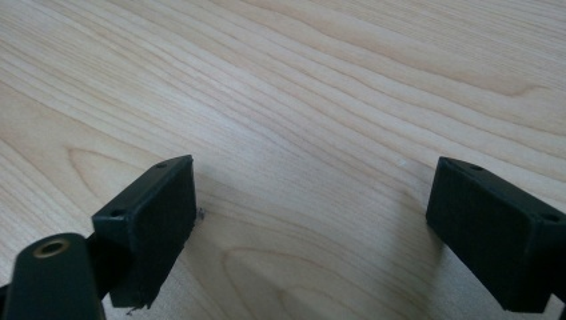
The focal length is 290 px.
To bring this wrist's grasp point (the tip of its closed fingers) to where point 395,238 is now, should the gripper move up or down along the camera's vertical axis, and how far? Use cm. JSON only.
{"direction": "down", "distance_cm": 2.0}

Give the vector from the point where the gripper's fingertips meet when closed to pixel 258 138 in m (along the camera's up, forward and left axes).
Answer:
(0.015, 0.005, 0.019)

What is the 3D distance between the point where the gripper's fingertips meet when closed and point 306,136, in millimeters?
17

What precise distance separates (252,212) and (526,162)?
106 mm

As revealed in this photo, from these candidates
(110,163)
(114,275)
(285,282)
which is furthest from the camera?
(110,163)

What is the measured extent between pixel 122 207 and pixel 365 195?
78 millimetres

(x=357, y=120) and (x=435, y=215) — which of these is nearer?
(x=435, y=215)

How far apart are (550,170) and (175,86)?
0.509 feet

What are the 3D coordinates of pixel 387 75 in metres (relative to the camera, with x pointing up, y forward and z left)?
(0.038, 0.132, -0.048)

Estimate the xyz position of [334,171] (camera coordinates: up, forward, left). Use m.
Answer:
(-0.004, 0.110, -0.020)

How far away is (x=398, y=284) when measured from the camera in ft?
0.300

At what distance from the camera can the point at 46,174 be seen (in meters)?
0.110

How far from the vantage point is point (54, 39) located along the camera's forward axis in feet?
0.475

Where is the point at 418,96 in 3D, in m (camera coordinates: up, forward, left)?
(0.028, 0.126, -0.059)

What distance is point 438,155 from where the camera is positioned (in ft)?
0.369

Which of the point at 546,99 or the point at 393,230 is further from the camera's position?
the point at 546,99

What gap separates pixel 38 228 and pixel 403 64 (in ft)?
0.529

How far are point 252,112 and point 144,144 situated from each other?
0.149 ft

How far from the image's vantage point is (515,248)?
0.197ft

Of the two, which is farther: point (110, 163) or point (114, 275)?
point (110, 163)

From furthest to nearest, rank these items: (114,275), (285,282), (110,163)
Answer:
(110,163), (285,282), (114,275)

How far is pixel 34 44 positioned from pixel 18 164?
70 mm

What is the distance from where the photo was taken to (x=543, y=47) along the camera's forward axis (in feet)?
0.456

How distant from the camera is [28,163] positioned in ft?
0.368

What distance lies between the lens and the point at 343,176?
109 millimetres

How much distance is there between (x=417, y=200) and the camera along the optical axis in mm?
104

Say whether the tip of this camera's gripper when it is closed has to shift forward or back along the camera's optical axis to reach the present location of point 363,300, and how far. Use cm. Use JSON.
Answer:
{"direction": "back", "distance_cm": 2.3}
